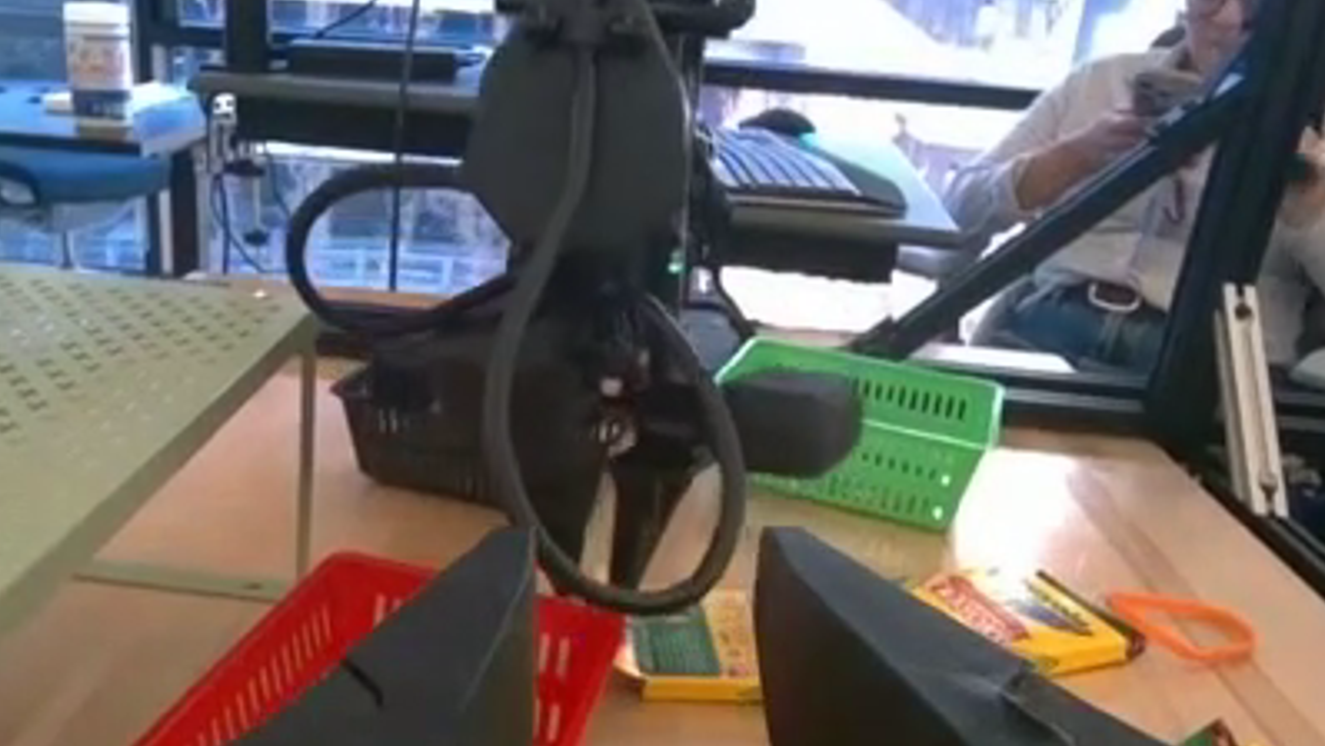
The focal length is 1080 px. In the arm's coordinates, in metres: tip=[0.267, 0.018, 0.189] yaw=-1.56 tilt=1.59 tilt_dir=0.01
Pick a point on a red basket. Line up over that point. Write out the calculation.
Red basket: at (357, 584)
Spot straight below the gripper: below the picture
Gap right in the picture ~ -0.067 m
Gap up in the picture ~ 0.253 m
Picture right, in the arm's axes = (cos(yaw), sin(yaw)) = (cos(-1.56), sin(-1.56)) = (0.011, -1.000)
Picture up, in the arm's axes = (-sin(yaw), cos(yaw)) = (1.000, 0.011)
Move = gap right * picture right + gap up * picture up = -0.067 * (0.011, -1.000) + 0.253 * (1.000, 0.011) = (0.252, 0.070) m
Target = tip + move = (0.267, 0.018) + (0.252, 0.070) = (0.519, 0.088) m
Distance to move = sqrt(0.252**2 + 0.070**2) = 0.262 m
Lined up already (within 0.02 m)? 0.262 >= 0.02, so no
